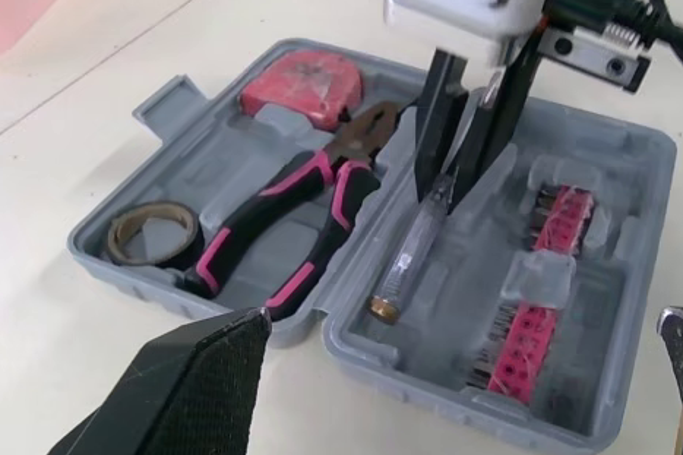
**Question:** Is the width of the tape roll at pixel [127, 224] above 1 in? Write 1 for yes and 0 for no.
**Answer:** 1

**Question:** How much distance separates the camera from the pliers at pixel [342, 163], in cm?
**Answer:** 30.0 cm

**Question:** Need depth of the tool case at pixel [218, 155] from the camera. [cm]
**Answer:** 30.3 cm

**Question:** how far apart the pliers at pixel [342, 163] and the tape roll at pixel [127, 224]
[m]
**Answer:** 0.108 m

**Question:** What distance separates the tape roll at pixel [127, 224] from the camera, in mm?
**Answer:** 270 mm

